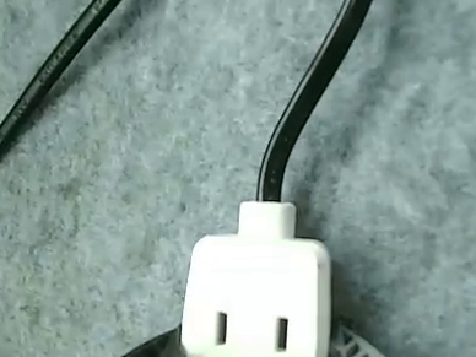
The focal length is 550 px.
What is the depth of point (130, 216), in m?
0.143
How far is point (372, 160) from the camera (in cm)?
11.4
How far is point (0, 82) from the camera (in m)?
0.159
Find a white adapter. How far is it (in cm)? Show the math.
Position in the image: (255, 324)
Edge pixels: (182, 334), (327, 350)
Size in the image = √((327 − 182)² + (350 − 334)²) = 146 px
Physical size ≈ 3.0 cm
Depth = focal length × physical size ÷ size in the image = 550 × 3.0 ÷ 146 = 11.3 cm
